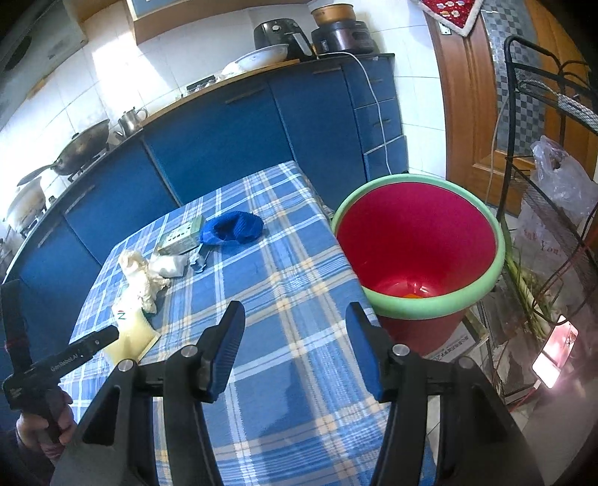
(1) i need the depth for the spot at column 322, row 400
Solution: 13.7 centimetres
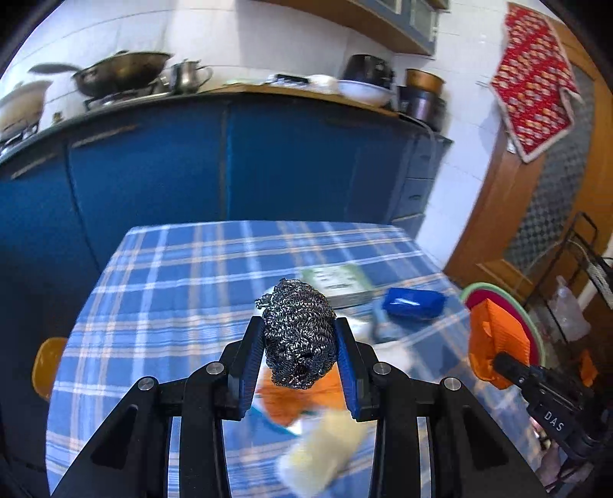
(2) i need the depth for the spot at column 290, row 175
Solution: 65.3 centimetres
